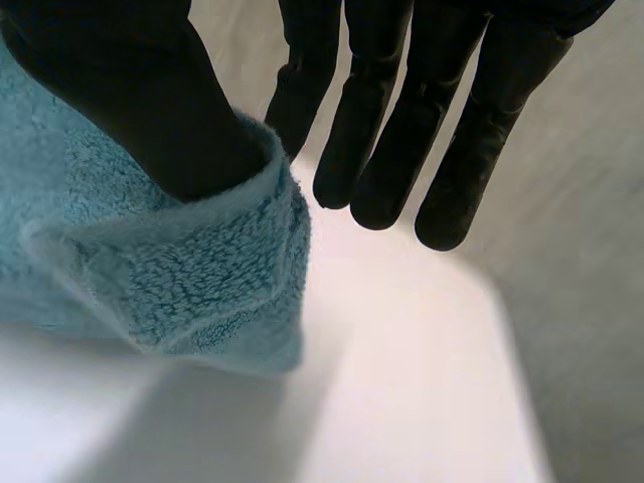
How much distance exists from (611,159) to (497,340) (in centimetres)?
34.0

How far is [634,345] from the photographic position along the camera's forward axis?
28.01 inches

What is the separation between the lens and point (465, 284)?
63.5 cm

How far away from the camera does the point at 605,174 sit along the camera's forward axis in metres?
0.618

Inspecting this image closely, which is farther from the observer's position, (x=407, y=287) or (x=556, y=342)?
(x=556, y=342)

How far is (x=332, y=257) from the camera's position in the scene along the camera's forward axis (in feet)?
1.683

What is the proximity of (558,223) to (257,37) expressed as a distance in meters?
0.606

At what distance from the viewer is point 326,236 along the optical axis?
1.775 feet

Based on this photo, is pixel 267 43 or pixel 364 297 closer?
pixel 364 297

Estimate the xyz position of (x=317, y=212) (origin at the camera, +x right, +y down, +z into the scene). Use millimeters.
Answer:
(-1, -36, 567)

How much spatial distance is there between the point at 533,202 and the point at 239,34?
1.907 ft

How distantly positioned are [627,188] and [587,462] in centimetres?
60.1

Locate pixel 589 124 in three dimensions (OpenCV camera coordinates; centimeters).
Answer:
(41.3, -17.4, 59.8)

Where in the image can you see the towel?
[192,282]

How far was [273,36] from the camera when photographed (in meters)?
0.676

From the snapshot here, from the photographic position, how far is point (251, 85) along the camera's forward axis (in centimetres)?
71.8

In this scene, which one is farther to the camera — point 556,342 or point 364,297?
point 556,342

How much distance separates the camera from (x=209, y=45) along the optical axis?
0.713m
